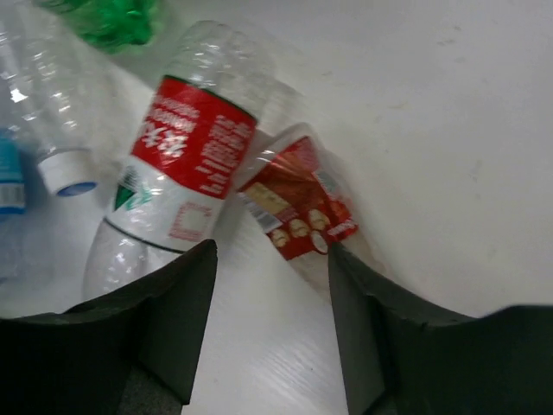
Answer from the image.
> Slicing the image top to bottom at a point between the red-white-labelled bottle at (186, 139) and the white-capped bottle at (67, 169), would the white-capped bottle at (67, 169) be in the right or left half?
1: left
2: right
1
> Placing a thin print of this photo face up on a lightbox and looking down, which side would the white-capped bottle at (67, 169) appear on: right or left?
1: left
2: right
1
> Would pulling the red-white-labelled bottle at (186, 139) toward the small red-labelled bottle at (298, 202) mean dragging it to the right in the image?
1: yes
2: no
1
